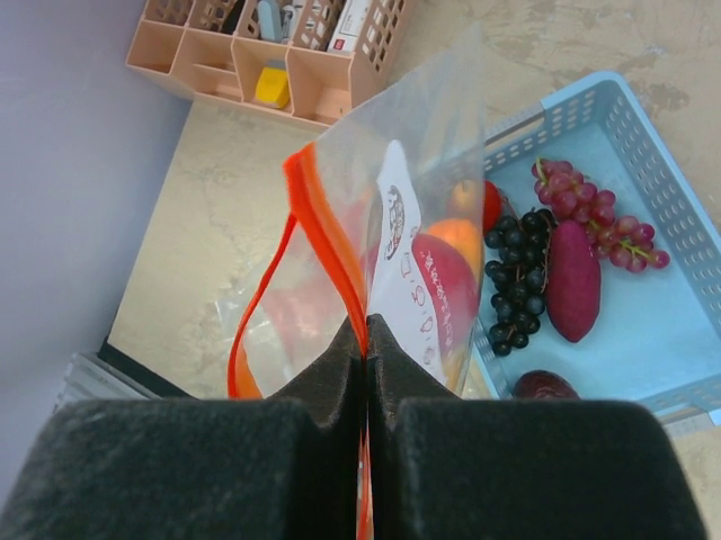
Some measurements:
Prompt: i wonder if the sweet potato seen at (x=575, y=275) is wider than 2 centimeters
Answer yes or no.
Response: yes

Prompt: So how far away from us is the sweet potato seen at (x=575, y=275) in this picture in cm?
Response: 39.4 centimeters

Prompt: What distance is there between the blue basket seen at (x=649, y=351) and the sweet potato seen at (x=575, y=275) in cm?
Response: 11.1 centimeters

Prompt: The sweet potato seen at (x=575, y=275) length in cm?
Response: 11.1 centimeters

